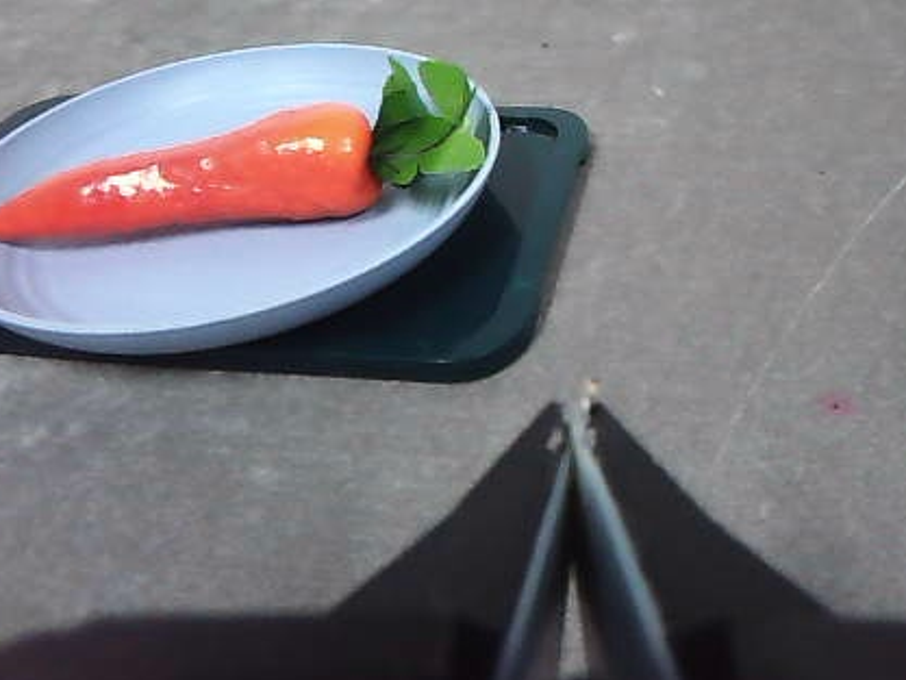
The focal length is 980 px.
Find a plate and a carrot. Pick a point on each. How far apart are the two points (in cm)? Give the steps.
Plate: pixel (220, 285), depth: about 33.5 cm
Carrot: pixel (303, 164), depth: about 34.0 cm
Offset across the image: about 5.0 cm
Depth offset = 34.0 - 33.5 = 0.5 cm
Total distance = sqrt(offset across the image^2 + depth offset^2) = sqrt(5.0^2 + 0.5^2) = 5.0 cm
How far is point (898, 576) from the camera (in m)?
0.237
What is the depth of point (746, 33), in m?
0.486
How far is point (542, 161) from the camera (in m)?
0.395
